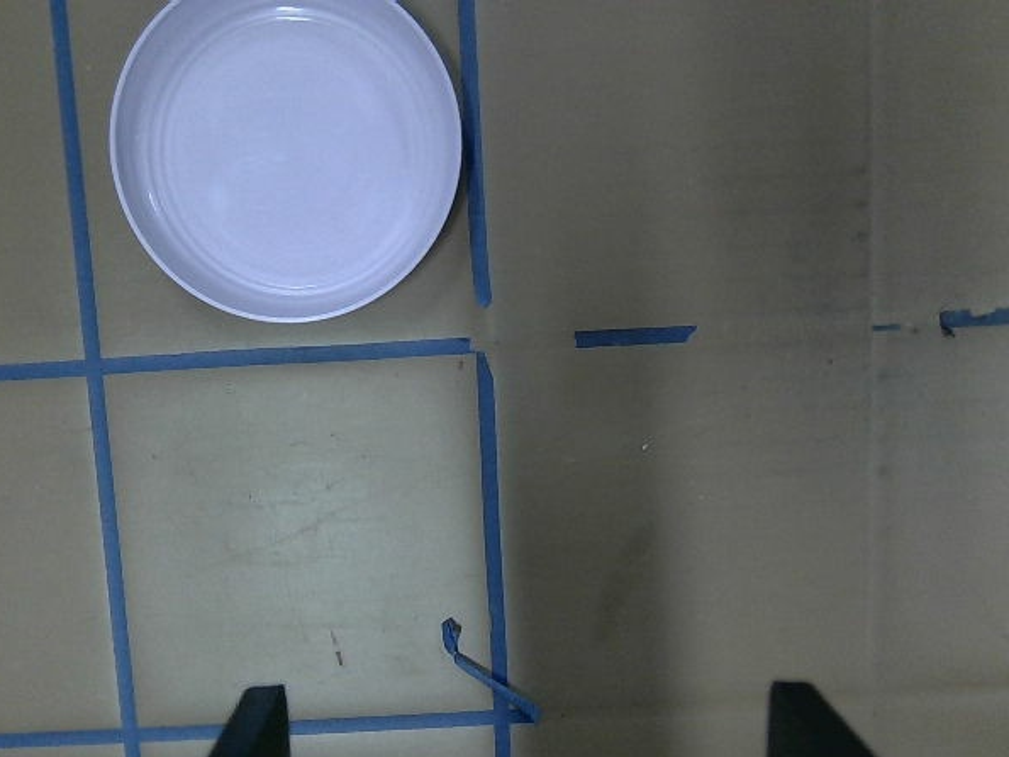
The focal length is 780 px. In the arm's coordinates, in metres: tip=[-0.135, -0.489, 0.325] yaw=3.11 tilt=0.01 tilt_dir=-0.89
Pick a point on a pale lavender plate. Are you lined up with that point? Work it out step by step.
Pale lavender plate: pixel (284, 158)
Going straight down, the gripper lands at: (493, 449)
Gap right in the picture ≈ -0.124 m
Gap up in the picture ≈ 0.175 m
Picture right, in the arm's axes = (cos(yaw), sin(yaw)) = (cos(3.11), sin(3.11)) = (-1.000, 0.032)
Picture up, in the arm's axes = (-sin(yaw), cos(yaw)) = (-0.032, -1.000)
Move = gap right * picture right + gap up * picture up = -0.124 * (-1.000, 0.032) + 0.175 * (-0.032, -1.000) = (0.118, -0.179) m
New position = tip + move = (-0.135, -0.489) + (0.118, -0.179) = (-0.017, -0.668) m
Length of the move = sqrt(0.118^2 + (-0.179)^2) = 0.214 m
Lined up (within 0.02 m)? 0.214 >= 0.02, so no
